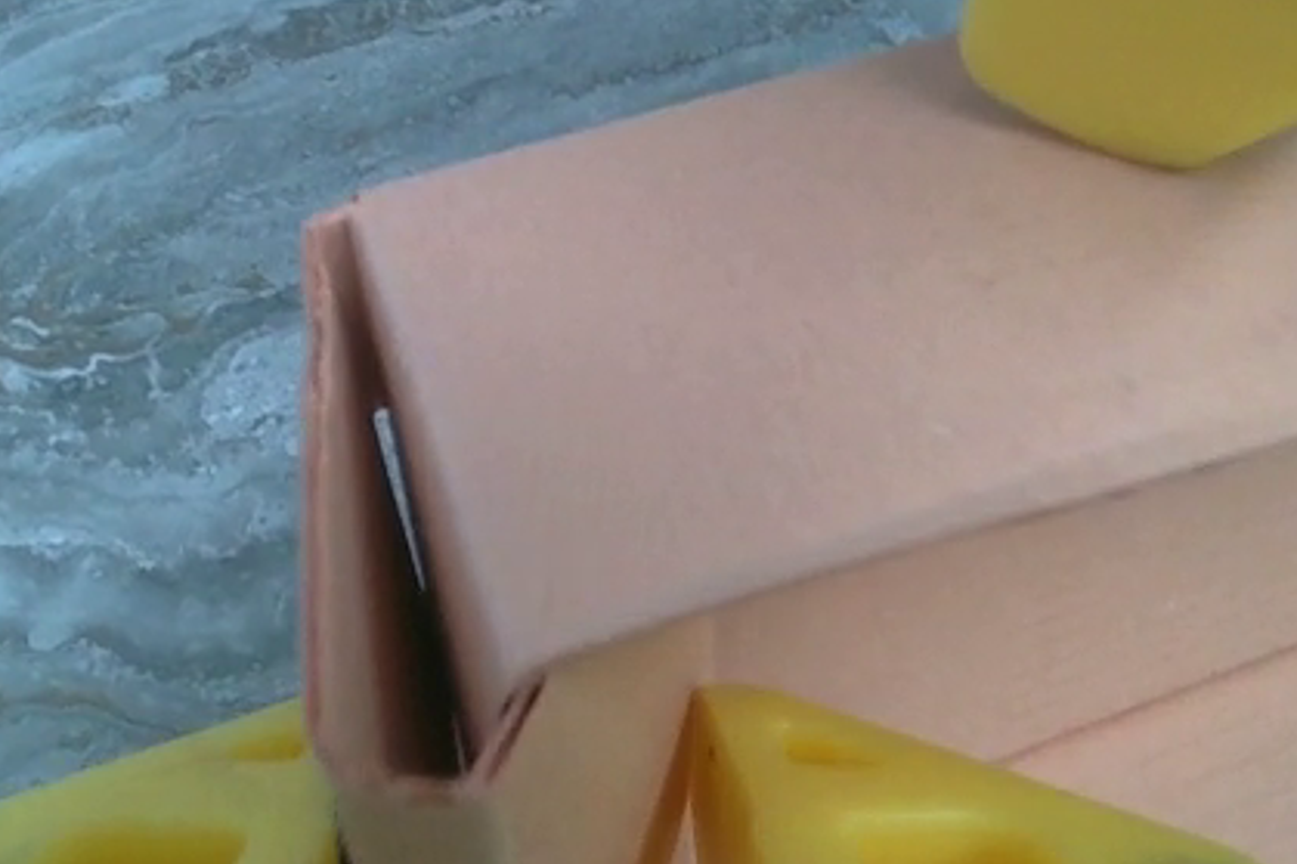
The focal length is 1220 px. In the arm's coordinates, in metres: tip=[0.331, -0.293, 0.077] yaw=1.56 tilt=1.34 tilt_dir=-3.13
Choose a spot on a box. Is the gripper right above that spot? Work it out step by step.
Box: at (933, 419)
Where the gripper would land: (543, 753)
Error right in the image ≈ 0.026 m
Error up in the image ≈ 0.001 m
Image right, in the arm's axes = (cos(yaw), sin(yaw)) = (cos(1.56), sin(1.56)) = (0.011, 1.000)
Image up, in the arm's axes = (-sin(yaw), cos(yaw)) = (-1.000, 0.011)
Move = error right × image right + error up × image up = 0.026 × (0.011, 1.000) + 0.001 × (-1.000, 0.011) = (-0.001, 0.026) m
Goal = tip + move = (0.331, -0.293) + (-0.001, 0.026) = (0.330, -0.267) m
Distance to move = √((-0.001)² + 0.026²) = 0.026 m
Lined up (within 0.02 m)? 0.026 ≥ 0.02, so no
